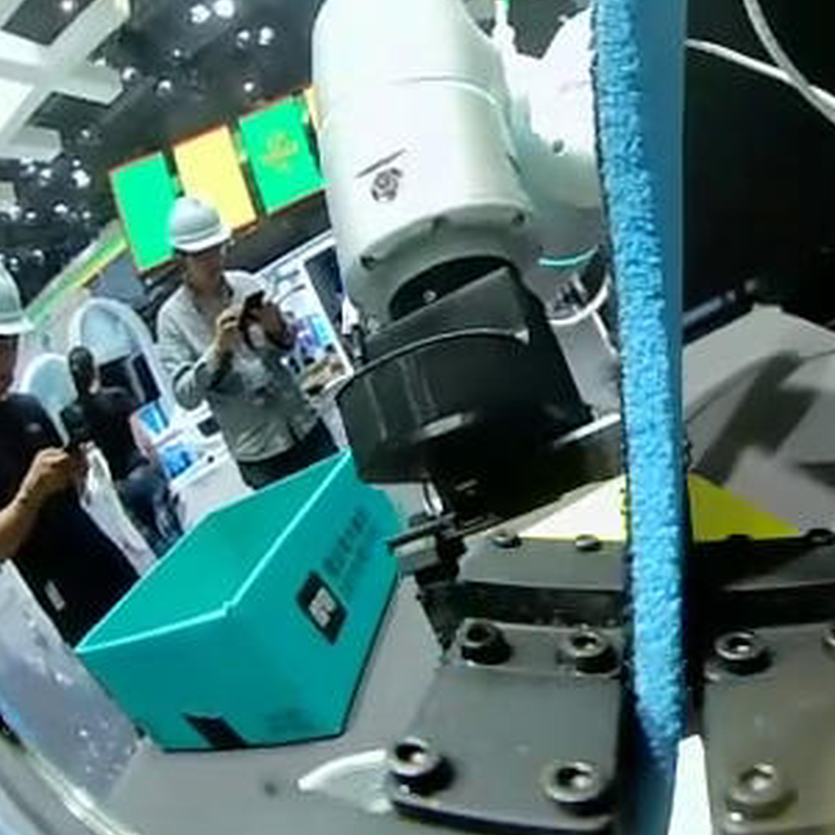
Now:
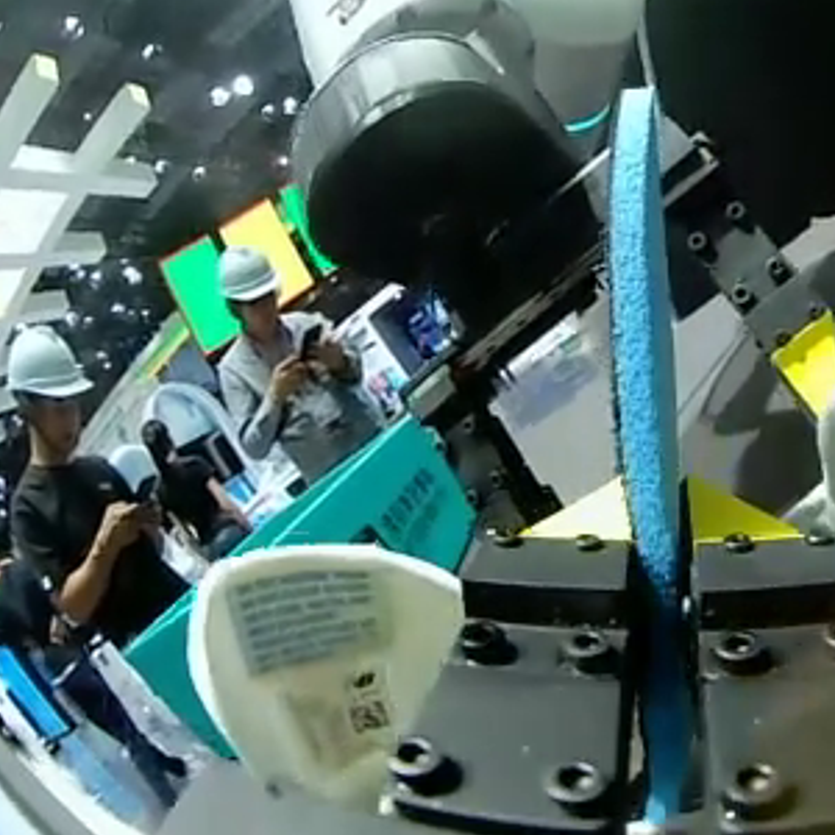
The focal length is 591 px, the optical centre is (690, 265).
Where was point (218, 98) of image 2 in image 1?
[198, 15]
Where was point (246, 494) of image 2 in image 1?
[158, 424]
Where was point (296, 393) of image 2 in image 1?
[231, 355]
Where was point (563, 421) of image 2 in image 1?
hidden
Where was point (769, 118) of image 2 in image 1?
[733, 155]
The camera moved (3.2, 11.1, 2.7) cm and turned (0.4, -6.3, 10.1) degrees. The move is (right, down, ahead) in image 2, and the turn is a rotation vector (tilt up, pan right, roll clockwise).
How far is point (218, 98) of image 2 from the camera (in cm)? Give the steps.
Same point in image 1: (198, 15)
Lens distortion: too large to triangulate
Depth ≈ 426.0 cm
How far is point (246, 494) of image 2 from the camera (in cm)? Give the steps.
Same point in image 1: (158, 424)
Lens distortion: too large to triangulate
Depth ≈ 390.8 cm
